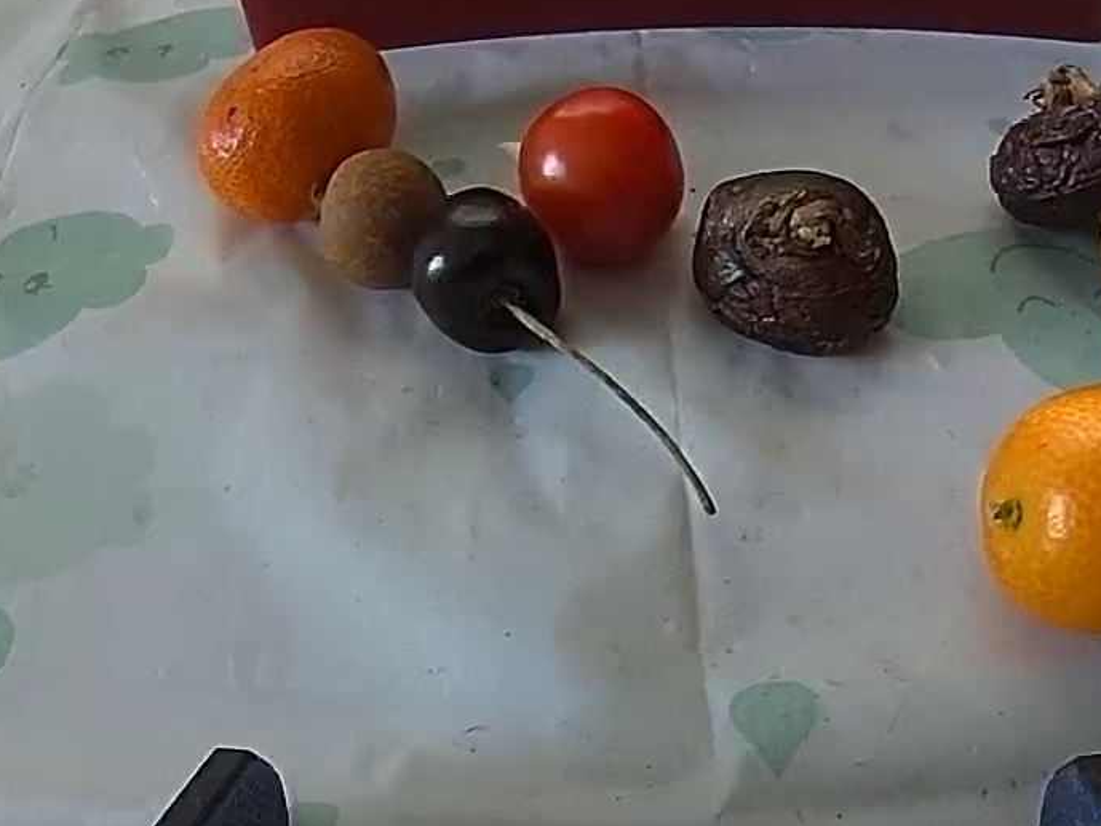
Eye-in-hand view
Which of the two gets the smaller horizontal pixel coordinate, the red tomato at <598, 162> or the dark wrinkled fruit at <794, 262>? the red tomato
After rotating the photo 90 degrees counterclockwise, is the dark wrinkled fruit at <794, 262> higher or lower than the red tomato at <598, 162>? higher
